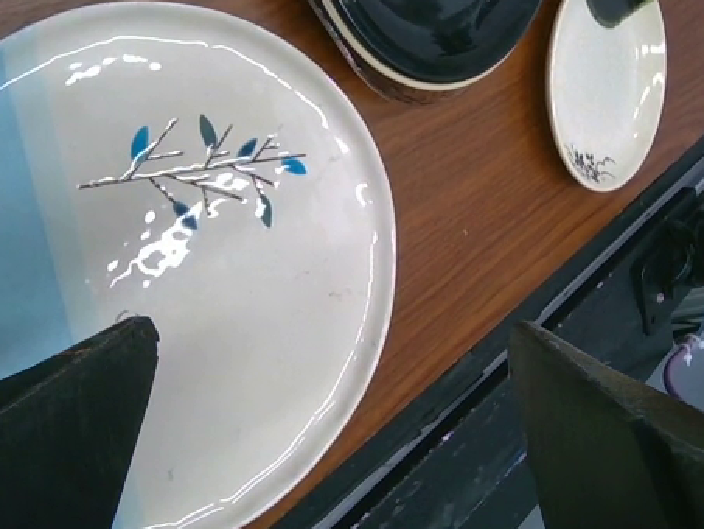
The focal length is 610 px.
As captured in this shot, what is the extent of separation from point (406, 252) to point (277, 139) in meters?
0.103

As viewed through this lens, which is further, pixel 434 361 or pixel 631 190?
pixel 631 190

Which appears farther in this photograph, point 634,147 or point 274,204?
point 634,147

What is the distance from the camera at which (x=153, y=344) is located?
0.492ft

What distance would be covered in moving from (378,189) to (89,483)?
19.0 centimetres

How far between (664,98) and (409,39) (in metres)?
0.318

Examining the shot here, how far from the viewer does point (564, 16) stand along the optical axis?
349mm

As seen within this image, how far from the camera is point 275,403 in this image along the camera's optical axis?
10.56 inches

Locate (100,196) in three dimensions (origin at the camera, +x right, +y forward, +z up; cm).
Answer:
(-8.6, 20.6, 2.3)

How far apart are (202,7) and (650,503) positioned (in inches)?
8.51

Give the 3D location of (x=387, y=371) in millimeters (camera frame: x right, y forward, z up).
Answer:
(19, 323, -56)

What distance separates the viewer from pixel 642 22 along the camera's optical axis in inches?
16.19

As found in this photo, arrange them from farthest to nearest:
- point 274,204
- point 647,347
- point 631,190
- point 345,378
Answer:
point 647,347, point 631,190, point 345,378, point 274,204

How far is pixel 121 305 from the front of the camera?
0.218m

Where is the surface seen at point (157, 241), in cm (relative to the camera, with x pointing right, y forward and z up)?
(-7.1, 22.2, 0.8)

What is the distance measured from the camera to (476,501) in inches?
15.30

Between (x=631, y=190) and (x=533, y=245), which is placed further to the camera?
(x=631, y=190)

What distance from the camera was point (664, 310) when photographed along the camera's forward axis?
51.4 cm

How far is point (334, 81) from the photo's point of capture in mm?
268

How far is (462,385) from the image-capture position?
0.370 m

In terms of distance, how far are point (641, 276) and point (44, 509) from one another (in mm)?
470

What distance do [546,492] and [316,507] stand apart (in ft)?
0.691

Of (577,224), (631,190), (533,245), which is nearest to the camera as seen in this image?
(533,245)
